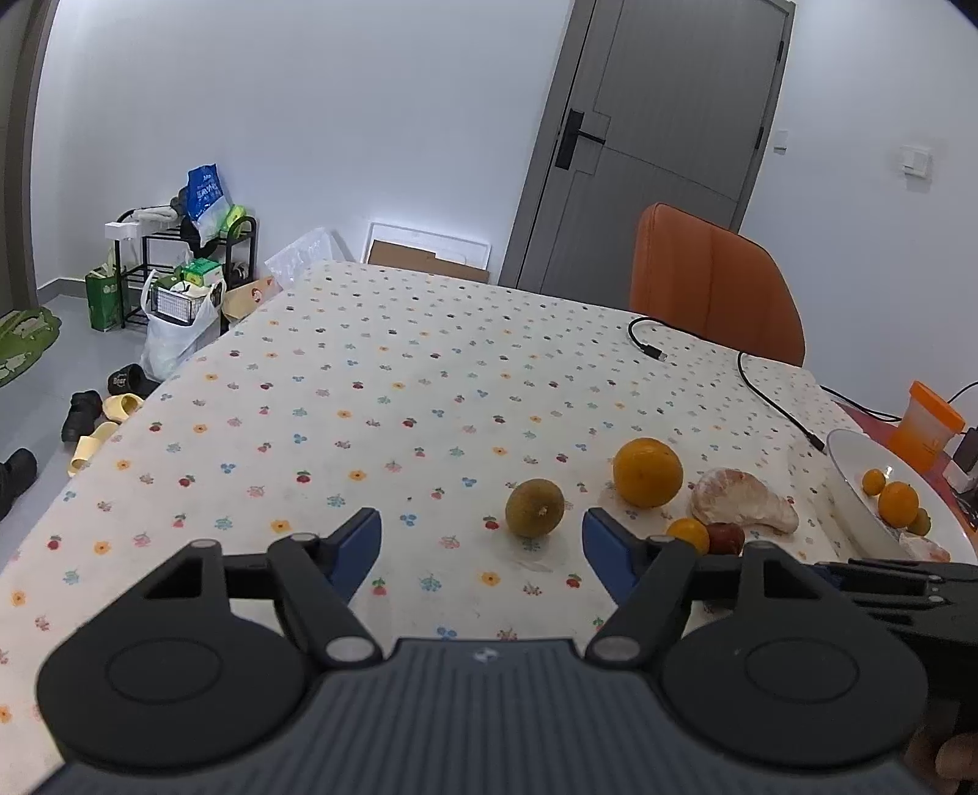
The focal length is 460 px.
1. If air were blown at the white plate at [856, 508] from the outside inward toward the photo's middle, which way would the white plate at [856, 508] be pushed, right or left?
Left
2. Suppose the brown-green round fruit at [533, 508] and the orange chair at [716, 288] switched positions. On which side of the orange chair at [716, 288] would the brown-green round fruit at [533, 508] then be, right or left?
Right
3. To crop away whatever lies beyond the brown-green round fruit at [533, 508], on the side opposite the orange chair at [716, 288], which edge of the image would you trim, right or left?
Left
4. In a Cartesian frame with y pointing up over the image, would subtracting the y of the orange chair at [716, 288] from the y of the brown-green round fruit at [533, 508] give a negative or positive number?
Negative
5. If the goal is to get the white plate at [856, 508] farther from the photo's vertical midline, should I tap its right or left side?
Left
